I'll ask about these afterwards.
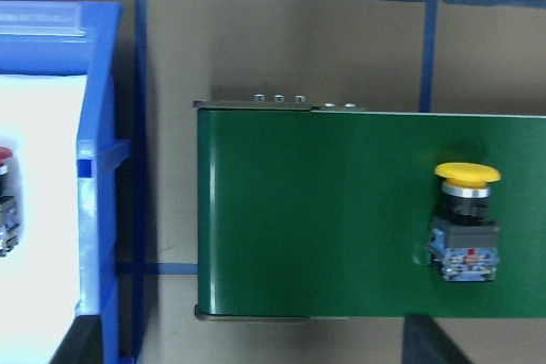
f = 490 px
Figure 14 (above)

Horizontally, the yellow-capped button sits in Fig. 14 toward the right.
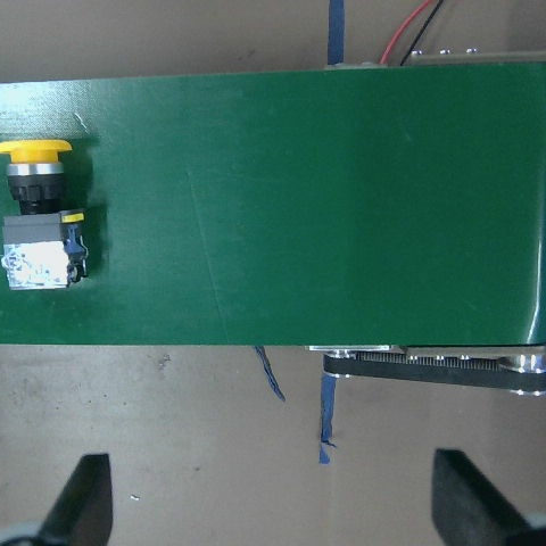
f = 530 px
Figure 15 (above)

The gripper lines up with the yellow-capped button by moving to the left.
